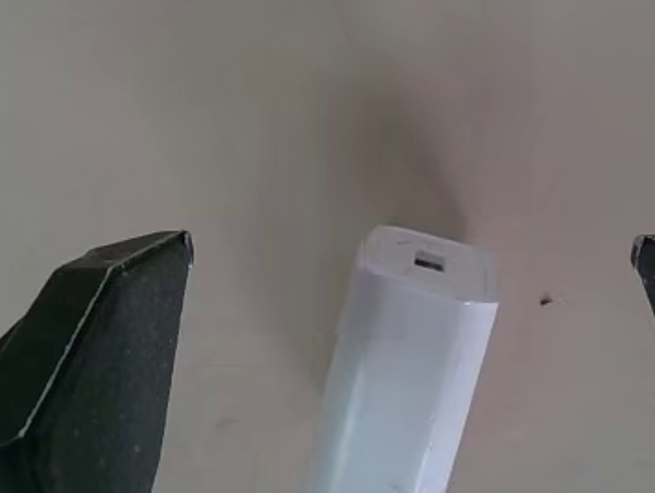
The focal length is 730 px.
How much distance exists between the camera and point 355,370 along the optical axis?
0.13 m

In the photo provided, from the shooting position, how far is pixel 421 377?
0.431 ft

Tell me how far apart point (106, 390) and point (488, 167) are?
9.9 cm

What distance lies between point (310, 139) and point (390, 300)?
0.145 feet

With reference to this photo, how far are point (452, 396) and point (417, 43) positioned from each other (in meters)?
0.07

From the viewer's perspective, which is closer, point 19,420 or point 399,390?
point 19,420

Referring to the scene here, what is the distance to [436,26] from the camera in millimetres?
146

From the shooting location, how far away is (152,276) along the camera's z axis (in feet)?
0.29

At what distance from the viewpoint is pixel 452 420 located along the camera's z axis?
0.435 feet

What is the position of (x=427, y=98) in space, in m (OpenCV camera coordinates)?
(0.021, -0.031, 0.150)

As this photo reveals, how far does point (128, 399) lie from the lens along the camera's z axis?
0.08 m

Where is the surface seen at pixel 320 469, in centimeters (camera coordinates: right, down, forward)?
(-0.1, 4.1, 14.1)

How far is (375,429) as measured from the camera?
0.13 meters

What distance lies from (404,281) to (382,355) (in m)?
0.01

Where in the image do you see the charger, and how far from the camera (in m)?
(401, 418), 0.133 m

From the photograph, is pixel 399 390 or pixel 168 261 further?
pixel 399 390

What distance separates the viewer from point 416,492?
13.4 centimetres
